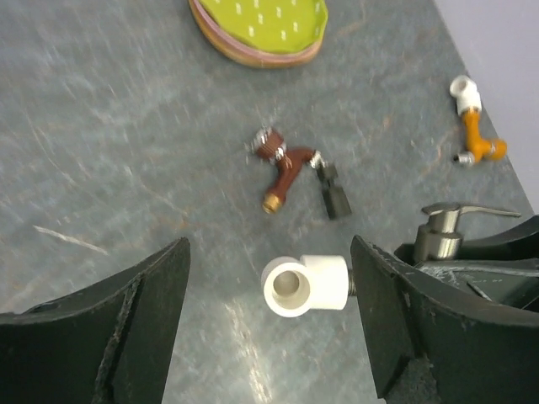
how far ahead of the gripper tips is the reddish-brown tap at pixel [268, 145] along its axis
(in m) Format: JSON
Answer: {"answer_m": 0.22}
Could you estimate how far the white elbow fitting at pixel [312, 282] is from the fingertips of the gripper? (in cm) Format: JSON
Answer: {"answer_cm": 7}
